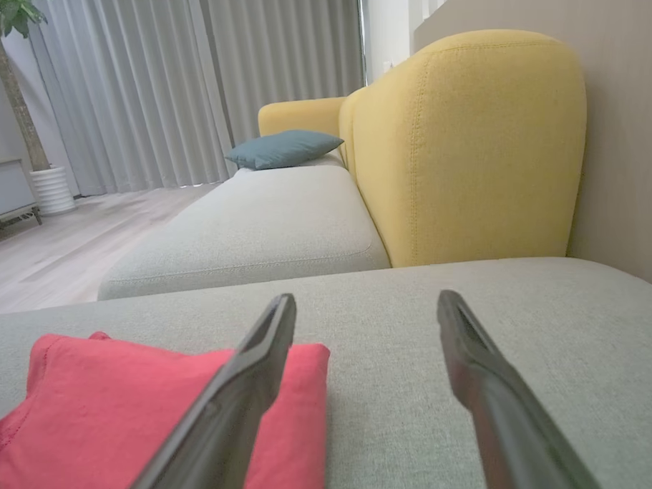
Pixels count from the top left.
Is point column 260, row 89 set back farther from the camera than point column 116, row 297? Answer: Yes.
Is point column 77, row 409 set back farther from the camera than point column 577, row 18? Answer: No.
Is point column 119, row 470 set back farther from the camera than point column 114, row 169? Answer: No.
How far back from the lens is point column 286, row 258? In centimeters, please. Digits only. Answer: 66.0
